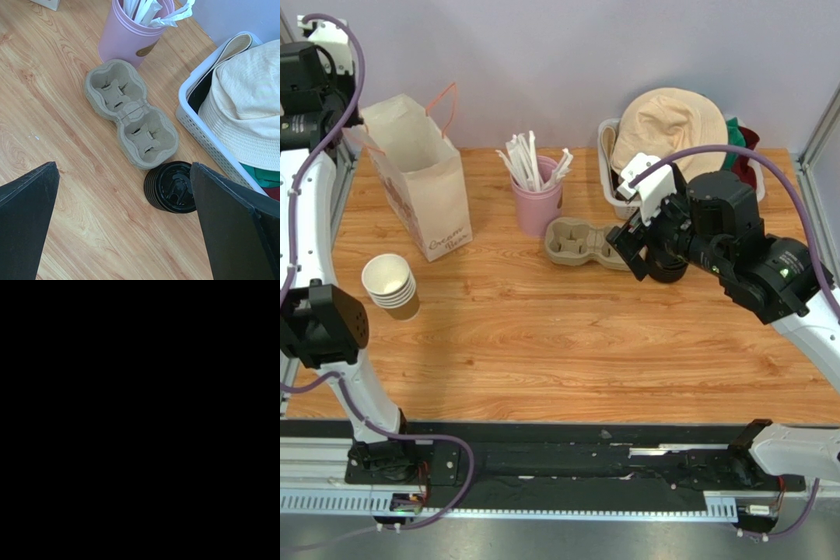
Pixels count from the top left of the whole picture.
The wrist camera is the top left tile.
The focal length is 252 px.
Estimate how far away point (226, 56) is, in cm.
51.1
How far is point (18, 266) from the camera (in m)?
0.09
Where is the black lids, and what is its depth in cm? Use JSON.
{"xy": [170, 187], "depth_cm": 43.8}
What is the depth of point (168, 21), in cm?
37.8
